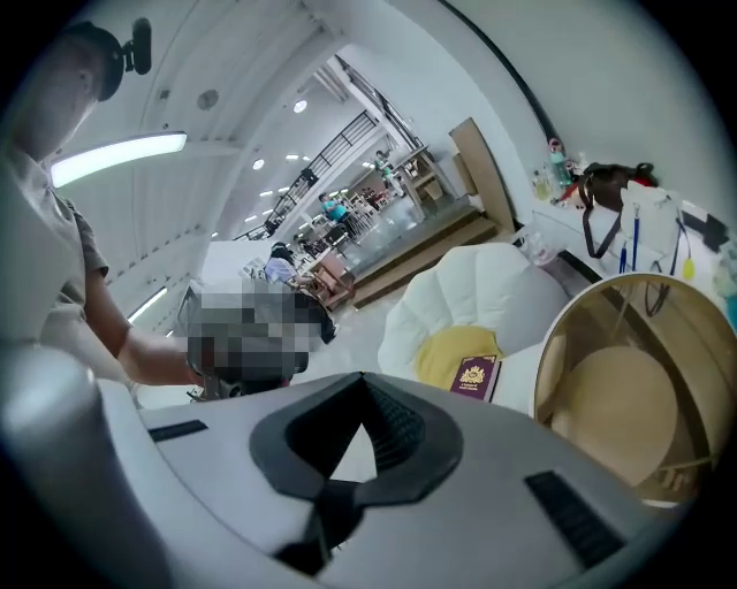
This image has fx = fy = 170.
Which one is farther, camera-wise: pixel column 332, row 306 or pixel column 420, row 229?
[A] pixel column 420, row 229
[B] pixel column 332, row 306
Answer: [B]
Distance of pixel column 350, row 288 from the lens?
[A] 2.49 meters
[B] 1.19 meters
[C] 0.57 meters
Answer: [A]
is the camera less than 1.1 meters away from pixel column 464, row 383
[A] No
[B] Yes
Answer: [B]
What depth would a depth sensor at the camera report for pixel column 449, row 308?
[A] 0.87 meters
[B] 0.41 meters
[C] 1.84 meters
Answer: [A]
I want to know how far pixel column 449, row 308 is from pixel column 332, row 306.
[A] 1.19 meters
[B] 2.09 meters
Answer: [B]
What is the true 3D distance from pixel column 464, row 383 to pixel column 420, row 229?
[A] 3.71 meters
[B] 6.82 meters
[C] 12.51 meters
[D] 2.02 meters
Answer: [D]
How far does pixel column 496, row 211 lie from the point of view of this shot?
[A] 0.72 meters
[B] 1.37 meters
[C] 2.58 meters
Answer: [B]
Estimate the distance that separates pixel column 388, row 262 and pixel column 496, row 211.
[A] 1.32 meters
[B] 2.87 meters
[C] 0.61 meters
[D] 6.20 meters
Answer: [A]
